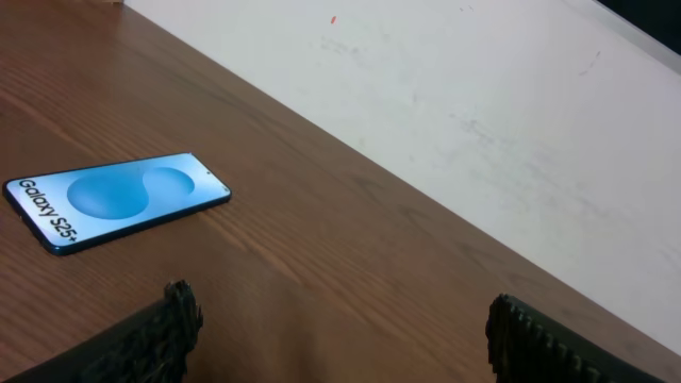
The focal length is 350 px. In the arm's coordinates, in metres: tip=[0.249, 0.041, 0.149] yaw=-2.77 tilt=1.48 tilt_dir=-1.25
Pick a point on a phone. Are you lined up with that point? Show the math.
Phone: pixel (81, 206)
Going straight down, the gripper lands: below the image
Offset right in the image ≈ -0.141 m
Offset up in the image ≈ 0.150 m
Image right, in the arm's axes = (cos(yaw), sin(yaw)) = (cos(-2.77), sin(-2.77)) = (-0.932, -0.363)
Image up, in the arm's axes = (-sin(yaw), cos(yaw)) = (0.363, -0.932)
Move = offset right · image right + offset up · image up = -0.141 · (-0.932, -0.363) + 0.150 · (0.363, -0.932) = (0.186, -0.089) m
New position = tip + move = (0.249, 0.041) + (0.186, -0.089) = (0.435, -0.048) m
Length of the move = √(0.186² + (-0.089)²) = 0.206 m
Lined up (within 0.02 m)? 0.206 ≥ 0.02, so no
